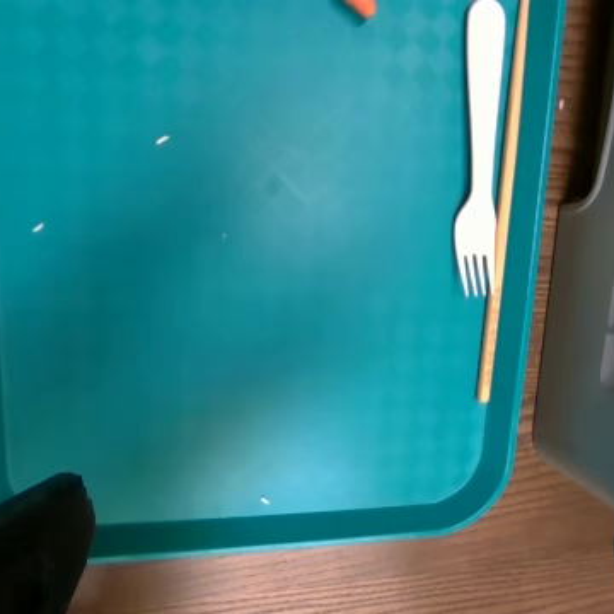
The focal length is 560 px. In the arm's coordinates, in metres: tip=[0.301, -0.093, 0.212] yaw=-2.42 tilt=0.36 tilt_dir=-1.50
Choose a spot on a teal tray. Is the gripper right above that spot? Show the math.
Teal tray: pixel (215, 323)
Spot straight below the gripper: (264, 303)
Error right in the picture ~ -0.026 m
Error up in the picture ~ -0.010 m
Picture right, in the arm's axes = (cos(yaw), sin(yaw)) = (cos(-2.42), sin(-2.42)) = (-0.751, -0.661)
Picture up, in the arm's axes = (-sin(yaw), cos(yaw)) = (0.661, -0.751)
Move = error right * picture right + error up * picture up = -0.026 * (-0.751, -0.661) + (-0.010) * (0.661, -0.751) = (0.013, 0.025) m
Target = tip + move = (0.301, -0.093) + (0.013, 0.025) = (0.314, -0.068) m
Distance to move = sqrt(0.013**2 + 0.025**2) = 0.028 m
Lined up (within 0.02 m)? 0.028 >= 0.02, so no
